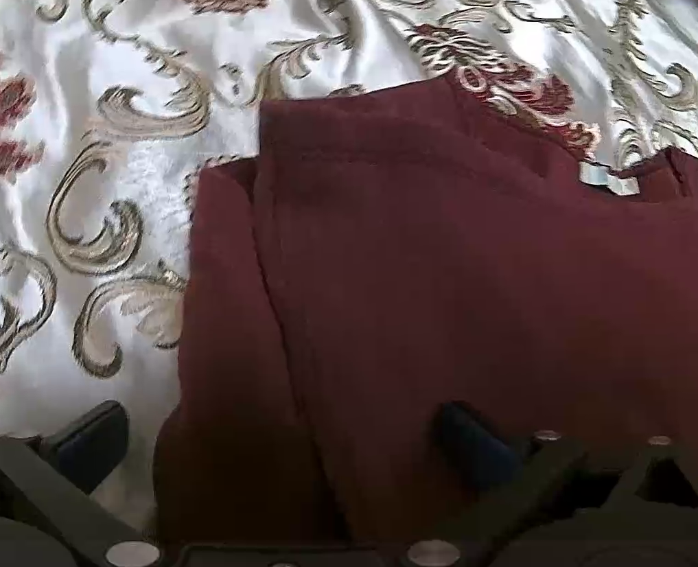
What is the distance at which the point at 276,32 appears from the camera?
0.312m

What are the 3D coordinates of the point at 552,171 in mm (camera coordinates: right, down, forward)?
(117, -63, 272)

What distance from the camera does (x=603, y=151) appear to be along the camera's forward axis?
304 millimetres

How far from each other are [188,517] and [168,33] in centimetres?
29.6

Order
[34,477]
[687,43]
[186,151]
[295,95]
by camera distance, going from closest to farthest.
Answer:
[34,477] → [186,151] → [295,95] → [687,43]

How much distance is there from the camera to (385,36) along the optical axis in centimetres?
30.2

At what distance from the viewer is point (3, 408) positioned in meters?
0.139

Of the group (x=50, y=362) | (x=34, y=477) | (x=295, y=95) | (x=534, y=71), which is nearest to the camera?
(x=34, y=477)

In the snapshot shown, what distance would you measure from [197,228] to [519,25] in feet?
1.075

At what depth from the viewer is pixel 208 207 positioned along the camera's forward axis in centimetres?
19.1

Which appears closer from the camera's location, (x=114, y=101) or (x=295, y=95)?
(x=114, y=101)

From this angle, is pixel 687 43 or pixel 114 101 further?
pixel 687 43

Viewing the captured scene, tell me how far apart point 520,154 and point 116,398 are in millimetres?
236

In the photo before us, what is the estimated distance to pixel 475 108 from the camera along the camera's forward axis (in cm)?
27.3

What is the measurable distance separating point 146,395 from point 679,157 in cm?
37.1

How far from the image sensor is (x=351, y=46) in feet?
0.975

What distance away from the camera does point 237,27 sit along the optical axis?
31.0 centimetres

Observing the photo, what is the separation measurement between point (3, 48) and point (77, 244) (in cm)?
15.0

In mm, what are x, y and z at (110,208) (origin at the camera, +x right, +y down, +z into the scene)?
(-97, -31, 194)

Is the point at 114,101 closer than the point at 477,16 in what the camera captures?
Yes

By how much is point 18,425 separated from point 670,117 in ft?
1.508

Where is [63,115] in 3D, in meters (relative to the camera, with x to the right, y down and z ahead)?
(-0.144, -0.087, 0.224)

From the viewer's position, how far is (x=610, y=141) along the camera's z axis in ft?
1.007
